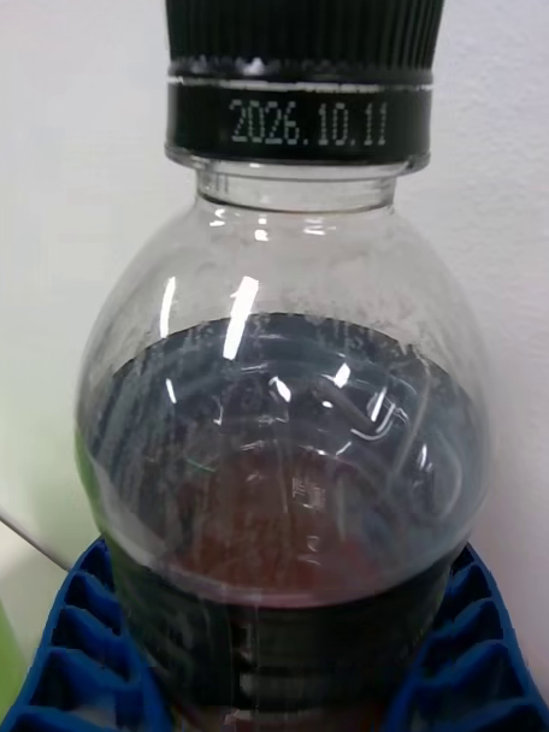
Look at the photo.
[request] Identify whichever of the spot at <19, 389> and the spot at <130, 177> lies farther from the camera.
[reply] The spot at <19, 389>.
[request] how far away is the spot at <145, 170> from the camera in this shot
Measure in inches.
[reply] 8.6 in.
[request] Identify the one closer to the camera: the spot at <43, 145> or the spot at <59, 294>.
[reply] The spot at <43, 145>.
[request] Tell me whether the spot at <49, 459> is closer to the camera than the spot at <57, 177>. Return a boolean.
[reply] False
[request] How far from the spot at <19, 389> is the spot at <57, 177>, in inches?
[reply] 8.0 in.
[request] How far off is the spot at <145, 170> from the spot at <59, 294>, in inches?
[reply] 4.7 in.
